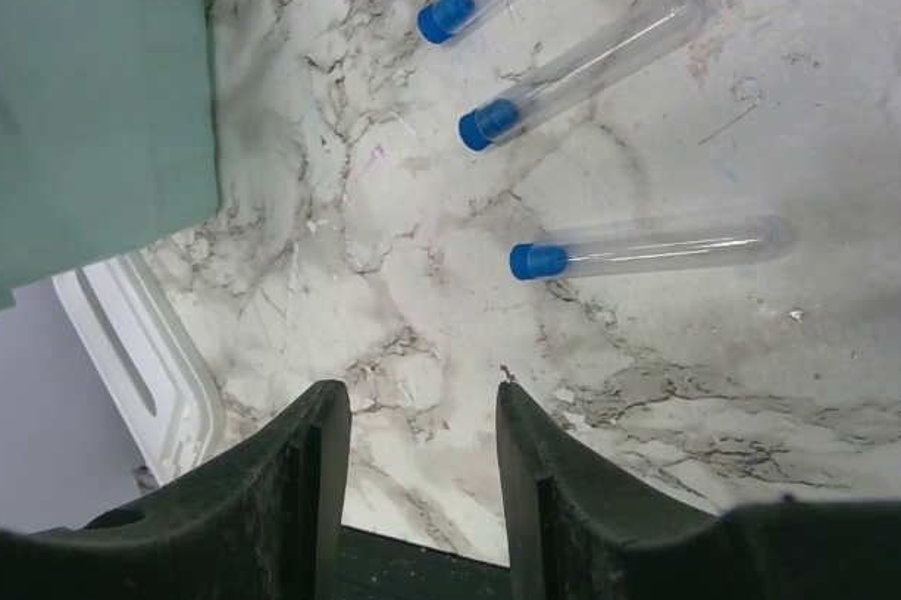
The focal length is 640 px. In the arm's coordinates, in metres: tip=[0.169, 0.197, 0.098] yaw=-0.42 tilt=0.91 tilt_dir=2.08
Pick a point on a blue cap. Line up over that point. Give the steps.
Blue cap: at (537, 261)
Where the gripper would land: (622, 303)
Offset right in the picture: about -0.026 m
Offset up in the picture: about 0.011 m
Picture right, in the arm's axes = (cos(yaw), sin(yaw)) = (cos(-0.42), sin(-0.42)) = (0.913, -0.408)
Picture up, in the arm's axes = (-sin(yaw), cos(yaw)) = (0.408, 0.913)
Move = offset right * picture right + offset up * picture up = -0.026 * (0.913, -0.408) + 0.011 * (0.408, 0.913) = (-0.019, 0.021) m
Goal = tip + move = (0.169, 0.197) + (-0.019, 0.021) = (0.150, 0.218) m
Distance to move = sqrt((-0.019)^2 + 0.021^2) = 0.028 m
Lined up before moving (within 0.02 m)? 0.028 >= 0.02, so no
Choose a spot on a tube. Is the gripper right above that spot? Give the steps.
Tube: at (662, 24)
Where the gripper would land: (622, 303)
Offset right in the picture: about 0.008 m
Offset up in the picture: about 0.080 m
Picture right, in the arm's axes = (cos(yaw), sin(yaw)) = (cos(-0.42), sin(-0.42)) = (0.913, -0.408)
Picture up, in the arm's axes = (-sin(yaw), cos(yaw)) = (0.408, 0.913)
Move = offset right * picture right + offset up * picture up = 0.008 * (0.913, -0.408) + 0.080 * (0.408, 0.913) = (0.040, 0.070) m
Goal = tip + move = (0.169, 0.197) + (0.040, 0.070) = (0.209, 0.267) m
Distance to move = sqrt(0.040^2 + 0.070^2) = 0.081 m
Lined up (within 0.02 m)? 0.081 >= 0.02, so no
